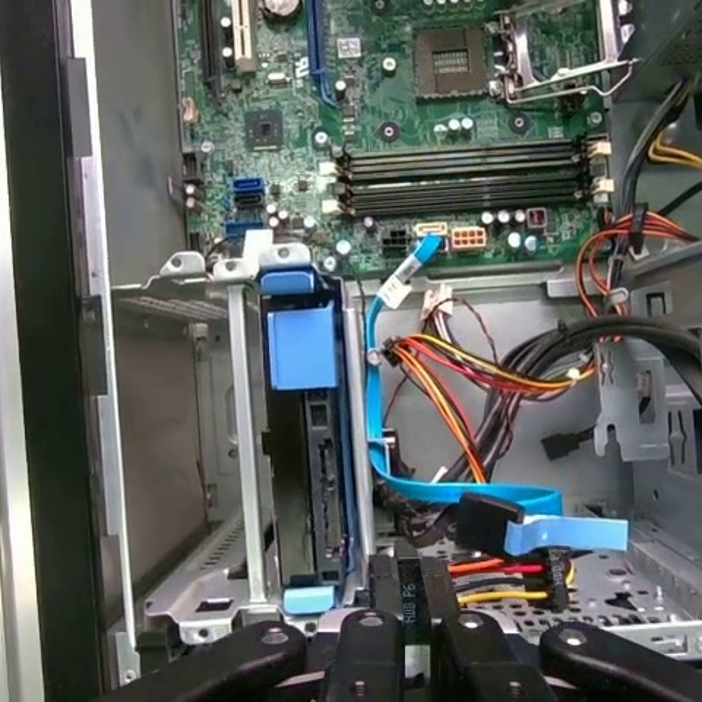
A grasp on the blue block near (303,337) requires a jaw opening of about 22 mm.
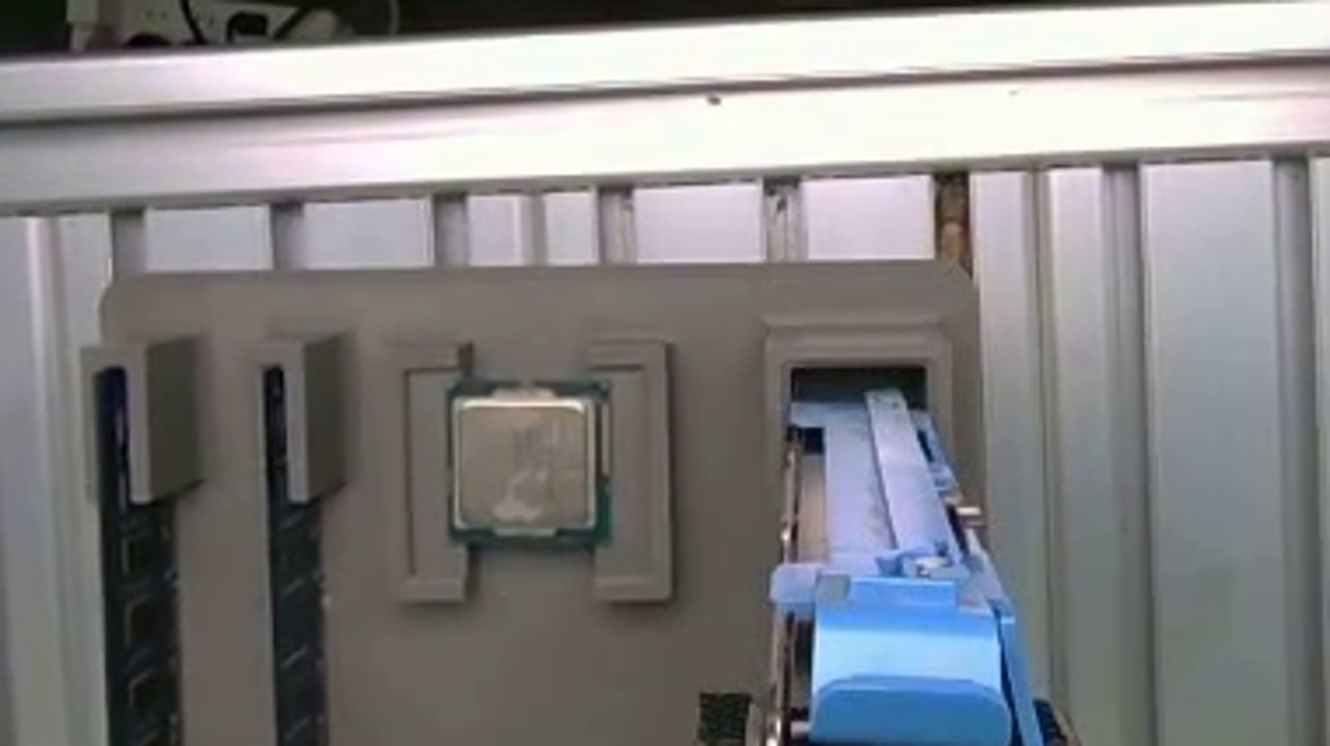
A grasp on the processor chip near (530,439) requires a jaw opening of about 33 mm.
